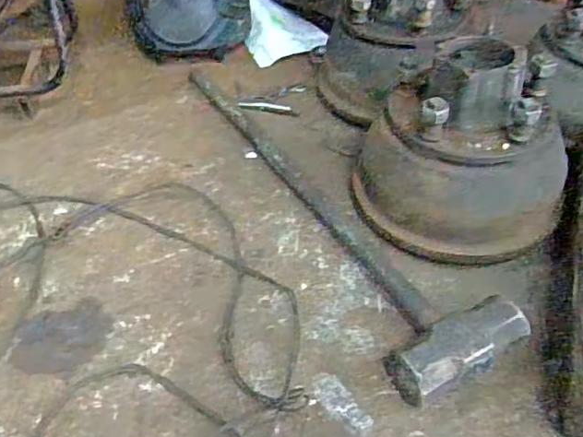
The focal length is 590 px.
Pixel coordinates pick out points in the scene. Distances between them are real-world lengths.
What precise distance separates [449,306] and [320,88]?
0.562 meters

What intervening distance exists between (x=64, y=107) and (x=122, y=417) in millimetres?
708

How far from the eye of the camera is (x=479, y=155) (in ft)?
2.680

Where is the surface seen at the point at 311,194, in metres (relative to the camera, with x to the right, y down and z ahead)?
(0.033, -0.040, 0.979)

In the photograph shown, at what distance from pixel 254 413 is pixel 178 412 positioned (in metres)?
0.097

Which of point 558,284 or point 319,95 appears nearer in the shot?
point 558,284

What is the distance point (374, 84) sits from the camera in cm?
107.1

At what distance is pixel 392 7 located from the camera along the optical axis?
106.6 cm

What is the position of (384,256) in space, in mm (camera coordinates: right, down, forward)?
(140, 58, 892)

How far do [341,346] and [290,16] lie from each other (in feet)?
2.960

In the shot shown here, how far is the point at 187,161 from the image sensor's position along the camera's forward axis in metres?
1.101

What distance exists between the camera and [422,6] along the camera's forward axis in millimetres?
1013

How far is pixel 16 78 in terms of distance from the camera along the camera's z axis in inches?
49.01

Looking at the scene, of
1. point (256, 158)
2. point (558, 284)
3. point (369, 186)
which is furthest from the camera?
point (256, 158)

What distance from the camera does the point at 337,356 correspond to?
79.1 cm

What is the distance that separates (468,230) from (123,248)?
20.83 inches

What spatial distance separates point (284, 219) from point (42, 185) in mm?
439

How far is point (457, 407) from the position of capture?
732 millimetres

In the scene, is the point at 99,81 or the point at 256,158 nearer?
the point at 256,158

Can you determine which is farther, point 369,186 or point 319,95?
point 319,95

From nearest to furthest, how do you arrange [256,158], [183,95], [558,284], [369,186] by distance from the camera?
[558,284], [369,186], [256,158], [183,95]

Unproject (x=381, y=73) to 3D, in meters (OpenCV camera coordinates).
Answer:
(0.161, -0.260, 1.063)

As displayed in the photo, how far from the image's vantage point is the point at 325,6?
4.556ft
